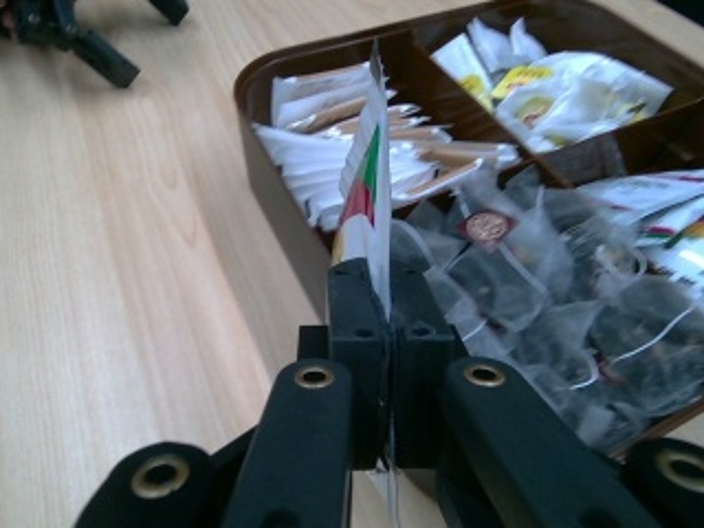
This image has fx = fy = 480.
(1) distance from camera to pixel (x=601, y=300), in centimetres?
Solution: 19.2
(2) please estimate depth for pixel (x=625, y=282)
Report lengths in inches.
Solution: 7.8
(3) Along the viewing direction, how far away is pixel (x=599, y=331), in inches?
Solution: 7.4
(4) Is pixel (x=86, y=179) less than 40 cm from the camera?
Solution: Yes
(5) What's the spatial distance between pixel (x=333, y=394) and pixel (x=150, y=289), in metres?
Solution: 0.207
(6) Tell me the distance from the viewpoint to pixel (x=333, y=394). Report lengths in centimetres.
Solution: 6.6
